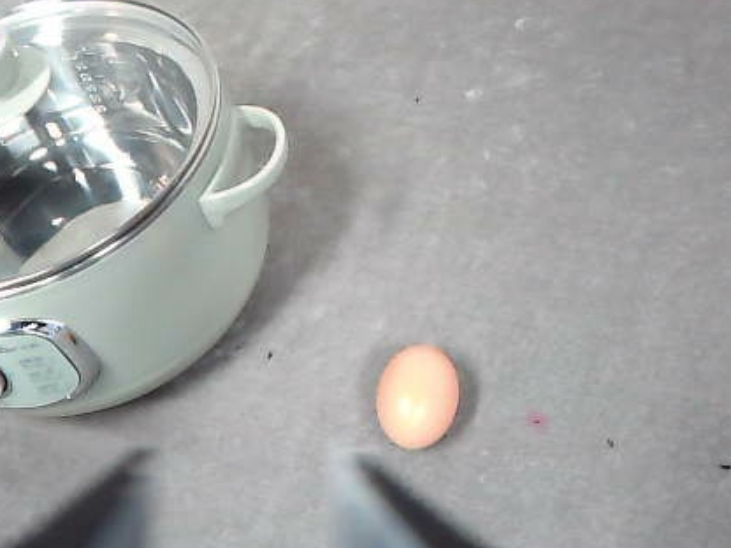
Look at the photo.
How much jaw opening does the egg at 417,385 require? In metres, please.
About 0.043 metres.
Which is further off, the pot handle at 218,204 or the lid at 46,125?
The lid.
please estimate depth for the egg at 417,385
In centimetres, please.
About 41.3 centimetres.
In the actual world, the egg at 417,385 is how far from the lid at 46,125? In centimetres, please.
About 29.1 centimetres.
